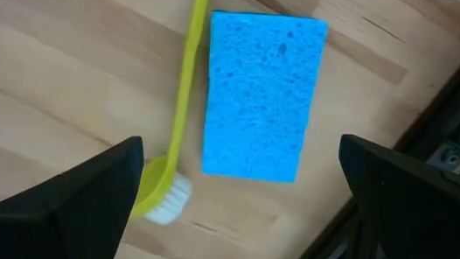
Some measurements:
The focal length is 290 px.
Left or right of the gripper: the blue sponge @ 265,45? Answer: right
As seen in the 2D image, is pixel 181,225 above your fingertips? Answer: no
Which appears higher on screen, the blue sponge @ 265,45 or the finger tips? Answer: the blue sponge @ 265,45
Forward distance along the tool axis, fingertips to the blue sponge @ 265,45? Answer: about 2.4 in
